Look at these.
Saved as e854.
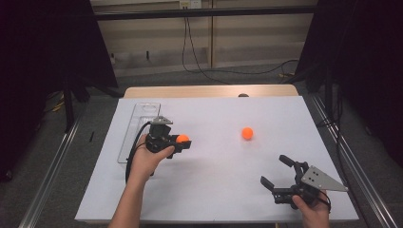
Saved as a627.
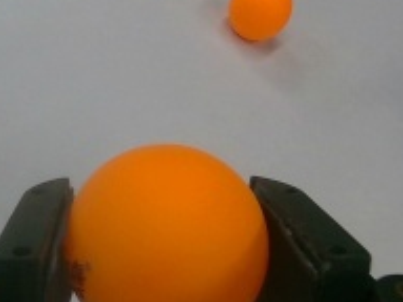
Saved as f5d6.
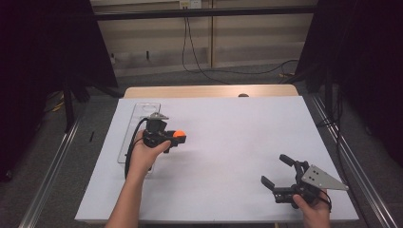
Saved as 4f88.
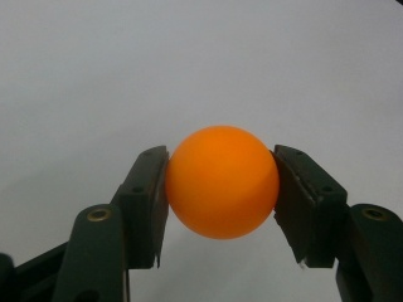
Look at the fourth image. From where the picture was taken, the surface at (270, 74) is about 11.0 inches away.
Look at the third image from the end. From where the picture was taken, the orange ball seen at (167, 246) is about 2.5 inches away.
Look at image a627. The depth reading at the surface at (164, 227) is 2.5 inches.
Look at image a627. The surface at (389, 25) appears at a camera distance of 15.9 inches.
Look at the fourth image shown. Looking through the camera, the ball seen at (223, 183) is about 2.8 inches away.
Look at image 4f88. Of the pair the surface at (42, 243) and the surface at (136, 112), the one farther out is the surface at (136, 112).
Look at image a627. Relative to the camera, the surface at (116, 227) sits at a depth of 2.6 inches.
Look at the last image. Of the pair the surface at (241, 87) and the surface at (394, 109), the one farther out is the surface at (394, 109).
